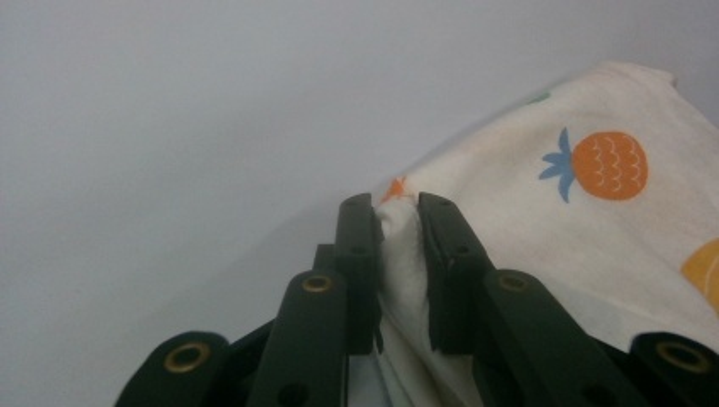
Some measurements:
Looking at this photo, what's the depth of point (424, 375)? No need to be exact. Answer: It's about 8 centimetres away.
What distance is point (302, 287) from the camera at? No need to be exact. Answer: Maybe 7 centimetres.
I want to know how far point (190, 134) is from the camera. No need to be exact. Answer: Depth: 13 centimetres.
